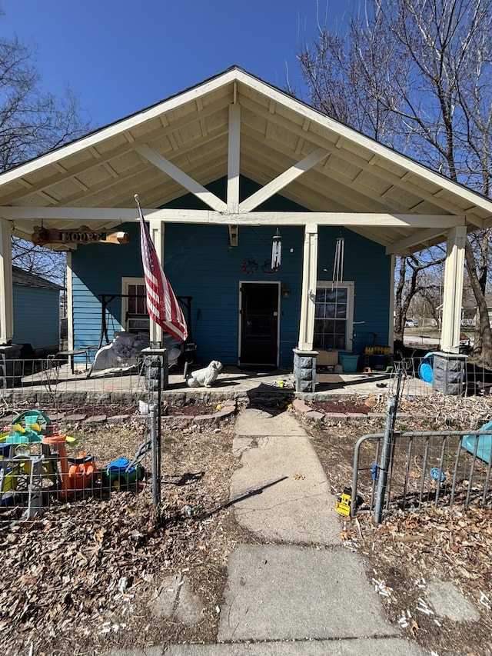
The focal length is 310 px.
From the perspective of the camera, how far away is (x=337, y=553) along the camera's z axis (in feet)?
8.18

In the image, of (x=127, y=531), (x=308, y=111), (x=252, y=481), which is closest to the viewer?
(x=127, y=531)

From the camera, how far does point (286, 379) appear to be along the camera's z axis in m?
6.88

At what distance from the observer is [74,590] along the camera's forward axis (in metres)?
2.07

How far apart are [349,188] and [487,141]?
26.6 ft

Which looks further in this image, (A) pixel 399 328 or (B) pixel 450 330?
(A) pixel 399 328

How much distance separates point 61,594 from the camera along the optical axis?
2049 mm

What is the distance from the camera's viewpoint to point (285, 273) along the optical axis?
27.5 feet

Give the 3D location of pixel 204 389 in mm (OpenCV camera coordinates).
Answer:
(-783, 1171, 5945)

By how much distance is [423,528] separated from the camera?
2738 millimetres

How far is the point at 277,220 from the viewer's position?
583cm

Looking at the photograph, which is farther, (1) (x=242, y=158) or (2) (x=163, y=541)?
(1) (x=242, y=158)

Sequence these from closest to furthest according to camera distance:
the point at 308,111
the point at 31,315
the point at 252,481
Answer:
the point at 252,481 < the point at 308,111 < the point at 31,315

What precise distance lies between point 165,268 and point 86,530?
21.9 ft

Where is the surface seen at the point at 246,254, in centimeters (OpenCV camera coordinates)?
(1, -197, 833)

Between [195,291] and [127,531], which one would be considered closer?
[127,531]

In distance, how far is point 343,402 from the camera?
5.86 meters

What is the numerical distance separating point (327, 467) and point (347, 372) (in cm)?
458

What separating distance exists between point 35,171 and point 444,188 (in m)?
6.90

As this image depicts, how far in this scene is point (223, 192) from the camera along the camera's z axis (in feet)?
27.9

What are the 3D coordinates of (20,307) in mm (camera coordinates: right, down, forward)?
(-9188, -845, 12711)

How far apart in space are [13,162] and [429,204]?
1929 cm

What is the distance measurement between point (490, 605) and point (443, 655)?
578 millimetres
